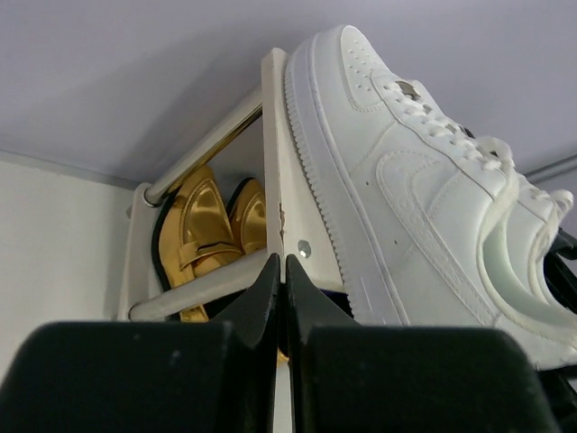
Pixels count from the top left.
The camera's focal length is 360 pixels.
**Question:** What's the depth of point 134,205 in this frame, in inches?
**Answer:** Around 18.7 in.

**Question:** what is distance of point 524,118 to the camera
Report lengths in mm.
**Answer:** Around 525 mm.

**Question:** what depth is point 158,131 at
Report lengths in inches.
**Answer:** 17.6 in, roughly.

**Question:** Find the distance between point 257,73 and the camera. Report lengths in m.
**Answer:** The depth is 0.384 m.

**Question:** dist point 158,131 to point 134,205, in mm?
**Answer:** I'd say 105 mm.

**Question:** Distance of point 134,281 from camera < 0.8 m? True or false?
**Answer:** True

